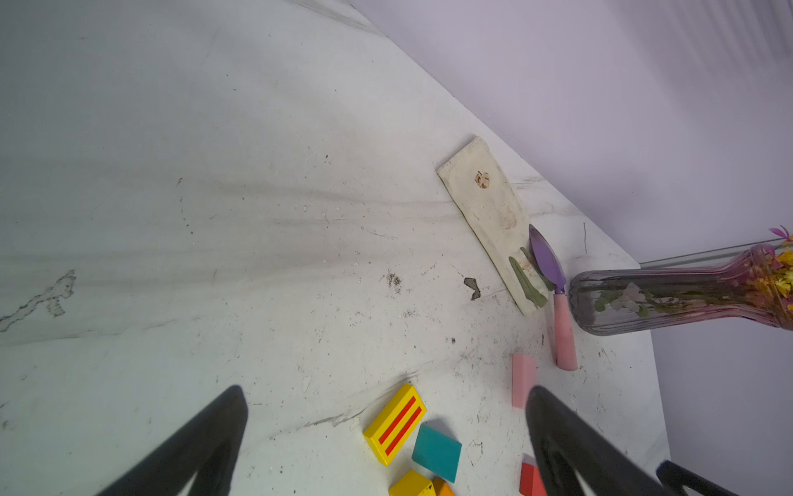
Of the two objects the thick pink handle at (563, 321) and the striped block at (386, 435), which is at the smaller distance from the gripper's fingertips?
[A] the striped block
[B] the thick pink handle
=> A
Moving the striped block at (386, 435) horizontally to reach the pink block at (524, 366): right or left?
[A] right
[B] left
=> A
Is the pink block at (524, 366) a place that the striped block at (386, 435) reaches by moving closer to the camera or farther from the camera?
[A] closer
[B] farther
=> B
